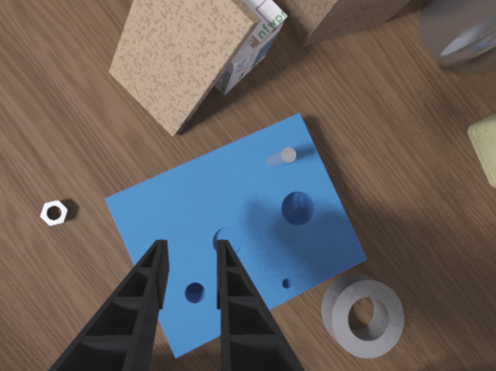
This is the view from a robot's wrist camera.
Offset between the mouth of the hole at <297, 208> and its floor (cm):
2 centimeters
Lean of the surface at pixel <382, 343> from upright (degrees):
89 degrees
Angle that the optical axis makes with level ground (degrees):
79 degrees
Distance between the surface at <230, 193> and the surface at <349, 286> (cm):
11 centimeters
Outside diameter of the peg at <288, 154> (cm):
1 centimeter
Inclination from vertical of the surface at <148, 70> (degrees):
36 degrees
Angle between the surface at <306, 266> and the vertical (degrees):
90 degrees
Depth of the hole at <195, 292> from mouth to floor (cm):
2 centimeters
